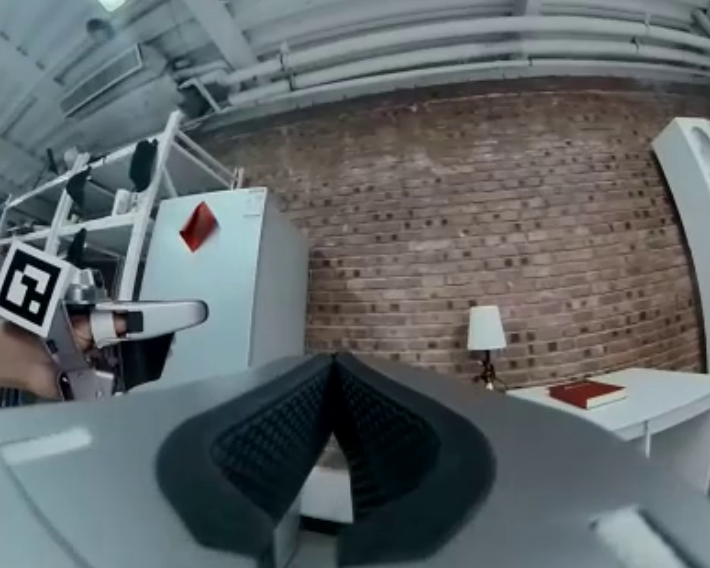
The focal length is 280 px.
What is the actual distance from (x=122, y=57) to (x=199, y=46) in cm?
58.4

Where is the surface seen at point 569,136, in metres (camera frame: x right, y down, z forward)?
(1.291, -0.798, 1.260)

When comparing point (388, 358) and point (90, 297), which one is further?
point (388, 358)

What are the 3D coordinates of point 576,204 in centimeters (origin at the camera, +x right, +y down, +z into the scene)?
(118.3, -36.5, 121.8)

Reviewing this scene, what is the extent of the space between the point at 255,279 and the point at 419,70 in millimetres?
1515

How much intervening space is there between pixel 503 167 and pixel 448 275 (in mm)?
684

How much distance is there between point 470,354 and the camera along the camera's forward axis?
1.256 meters

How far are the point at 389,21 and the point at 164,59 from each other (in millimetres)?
1695

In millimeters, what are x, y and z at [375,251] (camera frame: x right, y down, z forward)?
(105, -163, 1423)

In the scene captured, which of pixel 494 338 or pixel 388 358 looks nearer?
pixel 494 338

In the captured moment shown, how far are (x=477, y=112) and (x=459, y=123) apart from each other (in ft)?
0.488

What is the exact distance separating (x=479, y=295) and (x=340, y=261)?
715 mm

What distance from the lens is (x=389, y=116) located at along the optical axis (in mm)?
1527

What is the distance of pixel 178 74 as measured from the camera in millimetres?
1429

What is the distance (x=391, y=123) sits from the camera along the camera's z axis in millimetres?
1514

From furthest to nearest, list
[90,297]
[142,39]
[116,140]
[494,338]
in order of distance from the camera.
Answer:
[116,140] > [142,39] > [494,338] > [90,297]

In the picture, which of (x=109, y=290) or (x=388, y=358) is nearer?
(x=388, y=358)

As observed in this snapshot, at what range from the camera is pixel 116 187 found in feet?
4.636

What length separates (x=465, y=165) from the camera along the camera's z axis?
1.382 m

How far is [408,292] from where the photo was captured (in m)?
1.359

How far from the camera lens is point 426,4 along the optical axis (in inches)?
45.95

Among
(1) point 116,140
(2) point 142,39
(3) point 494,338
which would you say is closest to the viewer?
(3) point 494,338

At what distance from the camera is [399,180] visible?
1452 mm
